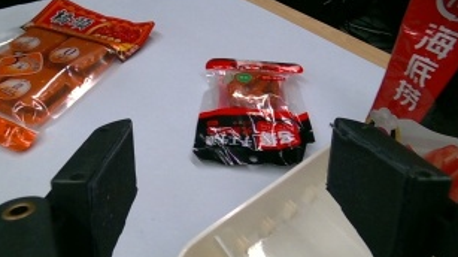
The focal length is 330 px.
Set the gripper width for the packet at (254, 129): how wide is it?
4.4 inches.
